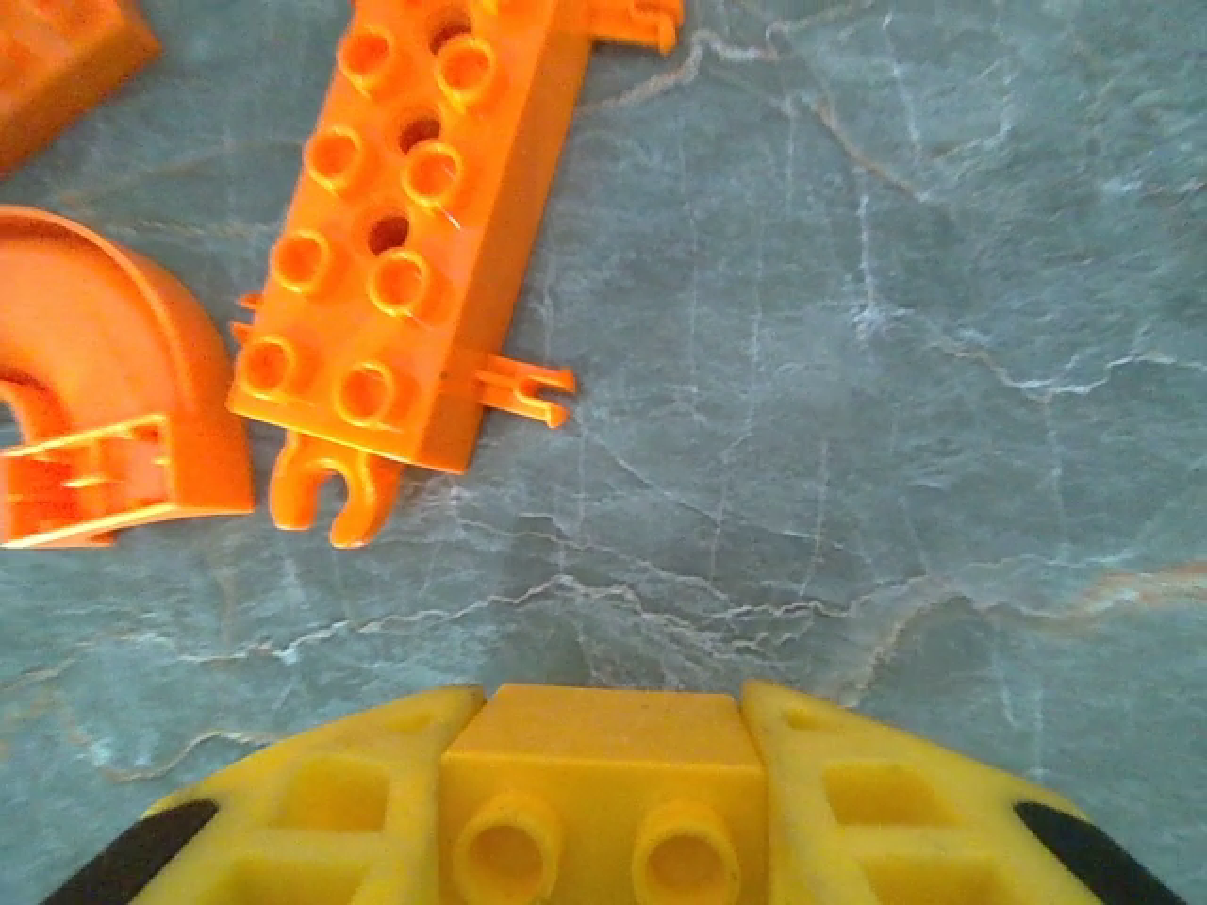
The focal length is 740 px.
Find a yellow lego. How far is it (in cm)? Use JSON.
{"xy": [604, 781], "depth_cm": 6.8}
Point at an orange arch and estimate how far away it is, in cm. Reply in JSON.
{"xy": [104, 378], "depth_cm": 12.2}
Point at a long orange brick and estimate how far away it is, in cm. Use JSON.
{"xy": [417, 227], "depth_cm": 10.6}
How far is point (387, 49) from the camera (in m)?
0.112
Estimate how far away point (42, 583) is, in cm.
13.3
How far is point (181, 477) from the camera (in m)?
0.111
